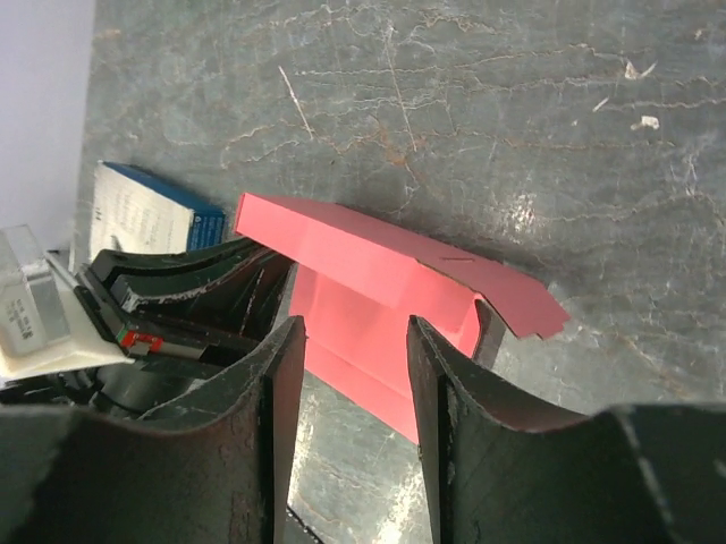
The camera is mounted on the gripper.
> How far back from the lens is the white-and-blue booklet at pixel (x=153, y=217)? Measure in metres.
~0.404 metres
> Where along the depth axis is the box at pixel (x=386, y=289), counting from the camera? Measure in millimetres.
~186 millimetres
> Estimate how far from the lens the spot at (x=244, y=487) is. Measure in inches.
~2.8 inches
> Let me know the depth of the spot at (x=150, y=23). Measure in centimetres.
~44.7 centimetres
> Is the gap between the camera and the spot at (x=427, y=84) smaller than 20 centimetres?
nope
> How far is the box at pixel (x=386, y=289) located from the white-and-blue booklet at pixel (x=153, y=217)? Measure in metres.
~0.301 metres
